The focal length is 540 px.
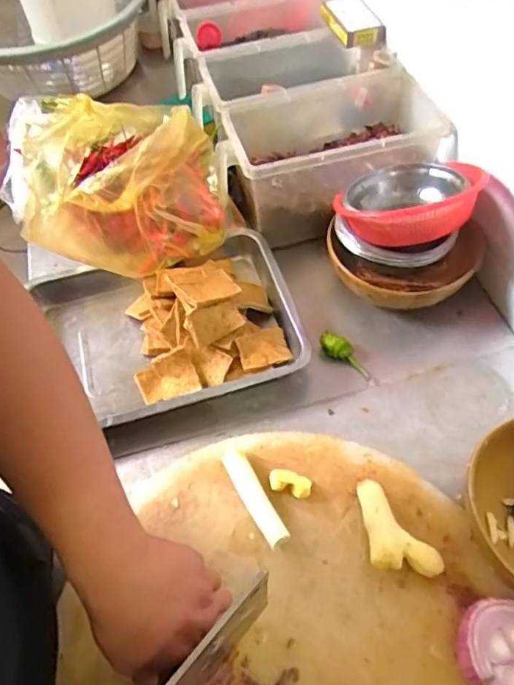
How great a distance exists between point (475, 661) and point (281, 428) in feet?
0.926

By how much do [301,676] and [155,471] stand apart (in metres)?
0.243

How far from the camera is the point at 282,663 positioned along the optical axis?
46.5cm

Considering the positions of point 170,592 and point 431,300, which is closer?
point 170,592

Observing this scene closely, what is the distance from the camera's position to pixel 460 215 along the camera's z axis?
1.918 feet

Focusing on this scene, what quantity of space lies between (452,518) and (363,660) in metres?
0.157

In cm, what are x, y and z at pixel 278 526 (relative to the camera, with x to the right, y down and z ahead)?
(2.1, 17.9, 52.0)

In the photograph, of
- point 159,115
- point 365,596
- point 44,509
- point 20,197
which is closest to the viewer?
point 44,509

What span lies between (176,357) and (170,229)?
0.166 m

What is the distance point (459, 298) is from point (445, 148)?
7.56 inches

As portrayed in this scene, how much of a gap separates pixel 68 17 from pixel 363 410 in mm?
846

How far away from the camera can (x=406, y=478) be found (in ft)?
1.817

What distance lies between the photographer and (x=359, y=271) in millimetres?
688

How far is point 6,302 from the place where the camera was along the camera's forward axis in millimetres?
363

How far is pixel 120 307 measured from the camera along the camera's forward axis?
2.402 feet

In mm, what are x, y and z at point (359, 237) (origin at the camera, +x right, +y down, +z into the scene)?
(121, -124, 639)

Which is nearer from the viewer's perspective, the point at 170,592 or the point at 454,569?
the point at 170,592

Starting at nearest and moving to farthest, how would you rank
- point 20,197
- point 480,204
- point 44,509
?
point 44,509
point 480,204
point 20,197

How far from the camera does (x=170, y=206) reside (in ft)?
2.222

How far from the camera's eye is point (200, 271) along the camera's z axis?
2.230 feet

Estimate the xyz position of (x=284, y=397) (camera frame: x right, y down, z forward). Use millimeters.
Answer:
(33, 66, 643)

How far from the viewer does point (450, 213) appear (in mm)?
578

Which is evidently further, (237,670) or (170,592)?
(237,670)
